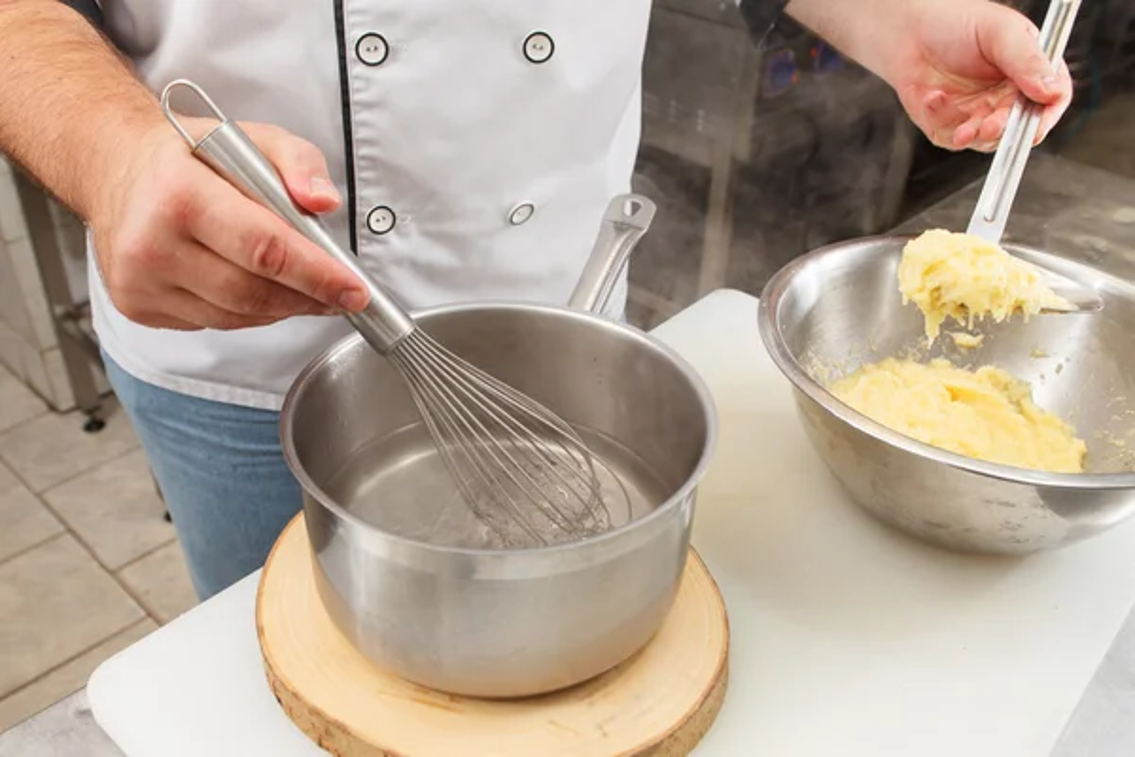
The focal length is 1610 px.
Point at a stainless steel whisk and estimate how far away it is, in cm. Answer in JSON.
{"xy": [441, 383], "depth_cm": 72.5}
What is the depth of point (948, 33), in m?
0.86
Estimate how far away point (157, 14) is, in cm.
78.9
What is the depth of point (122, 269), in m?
0.64
